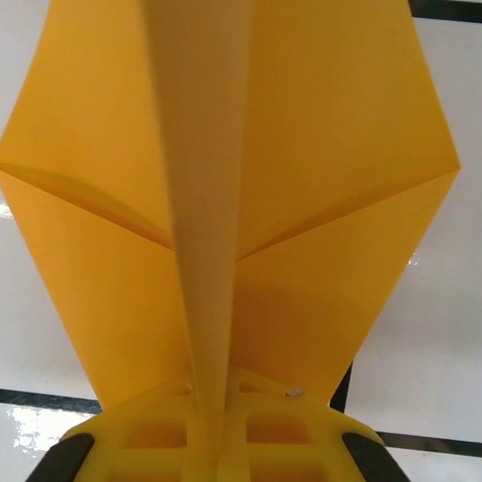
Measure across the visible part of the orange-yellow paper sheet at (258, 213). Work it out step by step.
Real size ≈ 9.1 cm
Opposite edges: (13, 213), (434, 213)
Size in pixels = 434 - 13 = 421 px
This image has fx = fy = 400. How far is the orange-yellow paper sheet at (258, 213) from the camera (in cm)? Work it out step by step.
Depth = focal length · real size / size in pixels = 400 · 9.1 / 421 = 8.6 cm
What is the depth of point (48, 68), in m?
0.083
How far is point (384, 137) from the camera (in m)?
0.081
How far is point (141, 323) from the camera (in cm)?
8.6
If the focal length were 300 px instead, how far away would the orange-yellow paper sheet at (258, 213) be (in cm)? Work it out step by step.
Depth = focal length · real size / size in pixels = 300 · 9.1 / 421 = 6.5 cm
